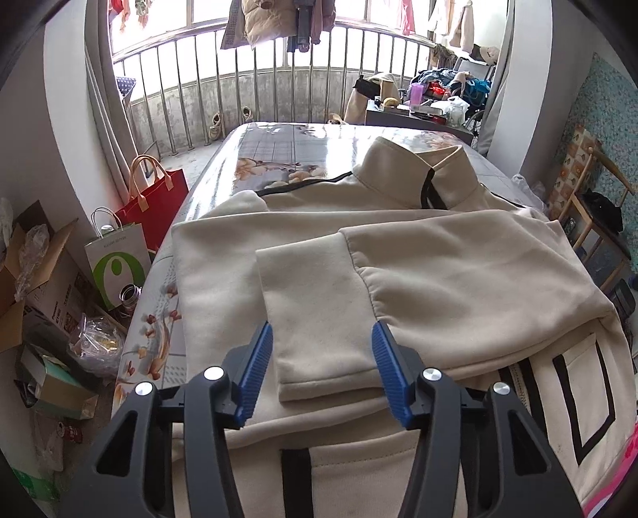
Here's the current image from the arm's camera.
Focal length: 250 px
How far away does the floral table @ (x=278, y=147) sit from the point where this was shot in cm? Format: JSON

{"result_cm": 38.3}

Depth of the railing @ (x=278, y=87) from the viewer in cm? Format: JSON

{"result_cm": 155.2}

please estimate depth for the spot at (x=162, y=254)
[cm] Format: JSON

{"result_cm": 21.0}

